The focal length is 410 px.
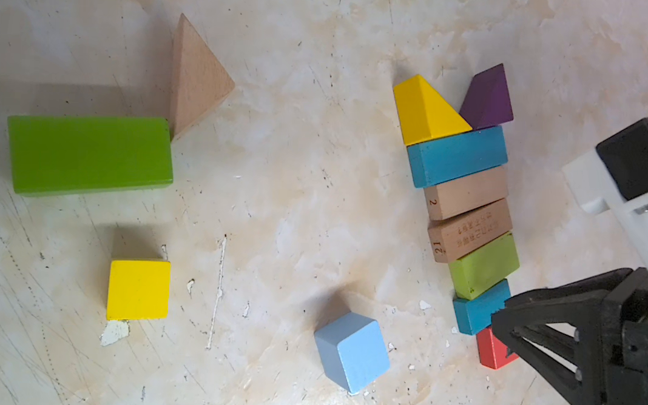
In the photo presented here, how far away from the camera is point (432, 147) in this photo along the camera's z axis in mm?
288

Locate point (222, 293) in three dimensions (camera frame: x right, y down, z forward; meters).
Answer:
(-0.056, 0.047, 0.228)

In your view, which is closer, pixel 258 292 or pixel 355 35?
pixel 258 292

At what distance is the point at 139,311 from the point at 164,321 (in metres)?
0.031

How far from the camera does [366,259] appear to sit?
274 mm

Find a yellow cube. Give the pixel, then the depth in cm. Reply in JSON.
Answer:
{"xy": [137, 290], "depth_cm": 18.5}

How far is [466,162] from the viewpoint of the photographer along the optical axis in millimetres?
303

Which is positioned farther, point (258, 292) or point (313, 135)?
point (313, 135)

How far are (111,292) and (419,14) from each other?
0.272 metres

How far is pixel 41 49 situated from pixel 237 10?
4.02 inches

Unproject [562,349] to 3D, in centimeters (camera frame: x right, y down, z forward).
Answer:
(15.3, 8.8, 25.4)

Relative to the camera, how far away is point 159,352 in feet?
0.691

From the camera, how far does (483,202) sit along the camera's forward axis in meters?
0.311

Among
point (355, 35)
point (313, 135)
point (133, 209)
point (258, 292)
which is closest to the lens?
point (133, 209)

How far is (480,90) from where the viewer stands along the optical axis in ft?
1.033

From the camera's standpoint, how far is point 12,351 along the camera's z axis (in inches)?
7.21

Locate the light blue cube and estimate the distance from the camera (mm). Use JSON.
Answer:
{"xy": [350, 354], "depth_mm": 229}

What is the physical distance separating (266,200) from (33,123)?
116mm

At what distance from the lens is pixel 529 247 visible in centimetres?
35.4
